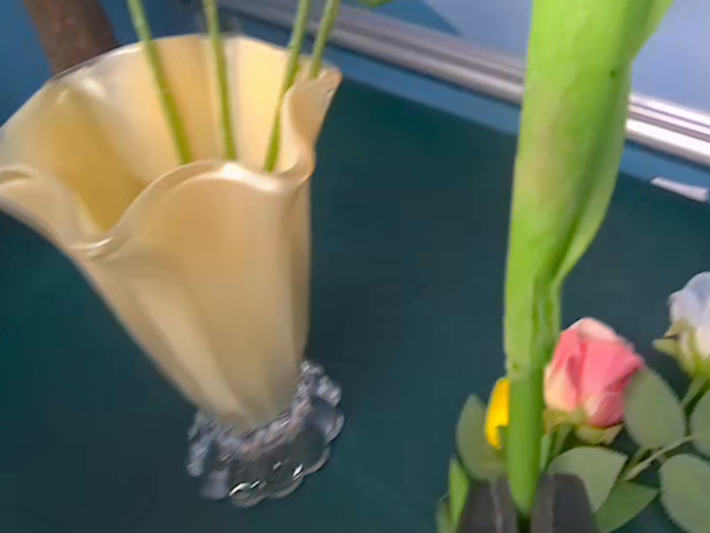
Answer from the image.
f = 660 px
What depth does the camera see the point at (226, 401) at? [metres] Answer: 0.385 metres
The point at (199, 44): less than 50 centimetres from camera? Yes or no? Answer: yes
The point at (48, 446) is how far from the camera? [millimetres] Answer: 499 millimetres
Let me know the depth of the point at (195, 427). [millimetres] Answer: 474 millimetres
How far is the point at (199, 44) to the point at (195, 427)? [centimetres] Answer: 23.0 centimetres
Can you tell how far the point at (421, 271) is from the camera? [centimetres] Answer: 56.0 centimetres
